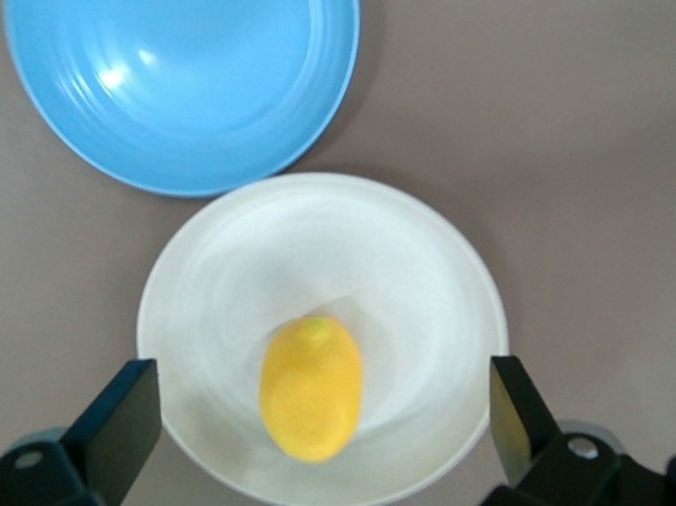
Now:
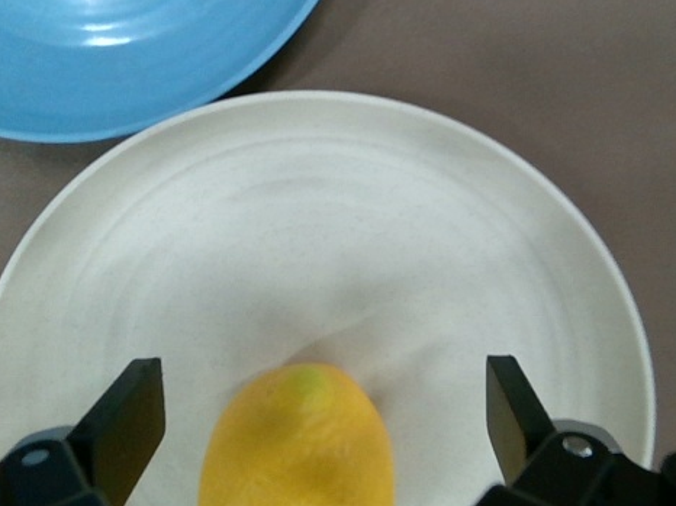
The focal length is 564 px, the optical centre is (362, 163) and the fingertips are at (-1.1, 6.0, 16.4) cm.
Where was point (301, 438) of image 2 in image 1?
[313, 353]
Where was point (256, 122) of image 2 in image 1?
[292, 185]
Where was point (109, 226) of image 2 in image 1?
[207, 238]
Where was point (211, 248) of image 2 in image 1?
[264, 250]
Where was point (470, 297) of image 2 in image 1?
[411, 282]
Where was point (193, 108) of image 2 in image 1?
[257, 180]
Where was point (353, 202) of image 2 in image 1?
[345, 226]
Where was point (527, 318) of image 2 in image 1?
[443, 295]
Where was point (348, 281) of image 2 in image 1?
[342, 271]
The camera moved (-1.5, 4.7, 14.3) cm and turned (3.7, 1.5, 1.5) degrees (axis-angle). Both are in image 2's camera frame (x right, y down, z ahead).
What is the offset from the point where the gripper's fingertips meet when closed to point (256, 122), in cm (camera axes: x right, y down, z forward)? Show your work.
In image 1: (292, 185)
Lens distortion: small
With the camera's turn undone = (292, 185) rotated by (-3.7, -1.5, -1.5) degrees = (278, 224)
Parallax in y = 224 − 122 = 102 px
Pixels from centre = 224 − 163 = 61 px
Depth = (focal length × move down − pixels from centre × move ahead) ÷ parallax = (564 × 4.7 − 61 × 14.3) ÷ 102 = (2650.8 − 872.3) ÷ 102 = 1778.5 ÷ 102 = 17.4 cm
Right of the camera = (x − centre x) × depth ÷ focal length = (256 − 362) × 17.4 ÷ 564 = -3.3 cm
Down from the camera = (y − centre y) × depth ÷ focal length = (122 − 163) × 17.4 ÷ 564 = -1.3 cm
From the fingertips = (right, down, depth) − fingertips = (-3.3, -1.3, 17.4) − (-1.1, 6.0, 16.4) = (-2.2, -7.3, 1.0) cm
Would closing now pinch that exact spot? no
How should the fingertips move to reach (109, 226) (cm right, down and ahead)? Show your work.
In image 1: (207, 238)
Lens distortion: small
With the camera's turn undone = (207, 238) rotated by (-3.7, -1.5, -1.5) degrees = (192, 280)
Parallax in x = 192 − 109 = 83 px
Pixels from centre = 192 − 362 = -170 px
Depth = (focal length × move right − pixels from centre × move ahead) ÷ parallax = (564 × (-1.5) − (-170) × 14.3) ÷ 83 = (-846 − (-2431)) ÷ 83 = 1585 ÷ 83 = 19.1 cm
Right of the camera = (x − centre x) × depth ÷ focal length = (109 − 362) × 19.1 ÷ 564 = -8.6 cm
Down from the camera = (y − centre y) × depth ÷ focal length = (226 − 163) × 19.1 ÷ 564 = 2.1 cm
From the fingertips = (right, down, depth) − fingertips = (-8.6, 2.1, 19.1) − (-1.1, 6.0, 16.4) = (-7.5, -3.9, 2.7) cm
Would closing now pinch that exact spot? no
